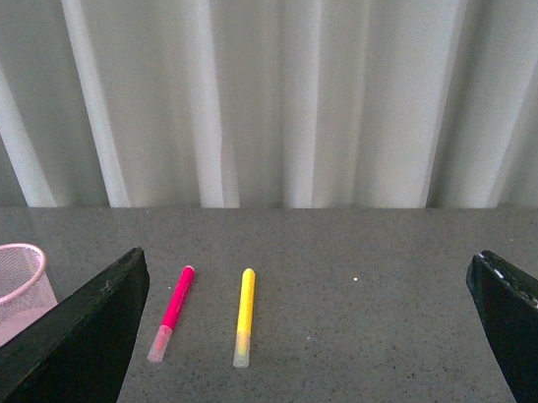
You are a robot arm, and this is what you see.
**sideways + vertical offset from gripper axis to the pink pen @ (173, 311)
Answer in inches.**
Left by 4.7 inches, down by 11.5 inches

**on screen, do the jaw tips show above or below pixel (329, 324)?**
Above

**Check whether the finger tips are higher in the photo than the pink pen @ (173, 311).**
Yes

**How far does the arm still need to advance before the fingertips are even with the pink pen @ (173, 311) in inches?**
Approx. 9.2 inches

